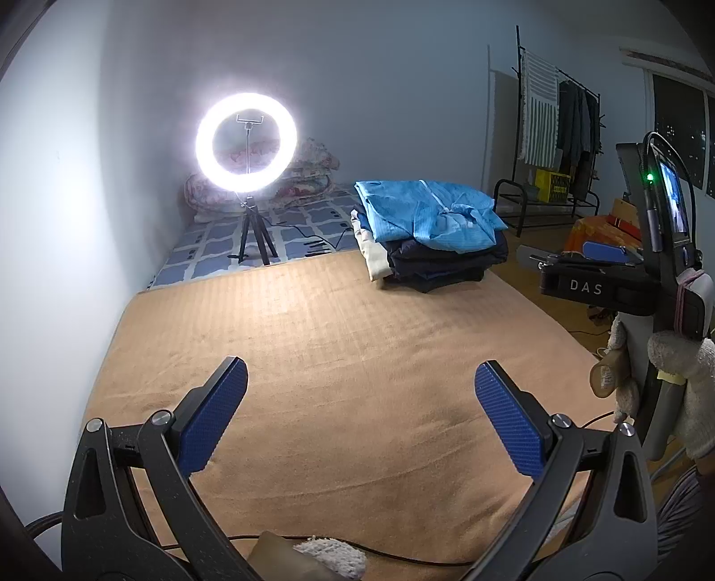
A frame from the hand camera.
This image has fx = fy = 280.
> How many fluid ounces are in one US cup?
Eight fluid ounces
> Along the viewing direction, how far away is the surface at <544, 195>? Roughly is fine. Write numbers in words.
one thousand nine hundred forty-eight millimetres
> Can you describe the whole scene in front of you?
You are facing a bed partly covered by a tan blanket, with a pile of folded clothes and a glowing ring light on a small tripod towards the back. A clothes rack stands near a dark window on the right. Also on the right, a gloved hand holds a device marked DAS.
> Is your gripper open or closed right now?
The gripper is open.
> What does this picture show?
It shows a bedroom with a stack of folded clothes and a lit ring light on a bed, seen past the jaws of a gripper.
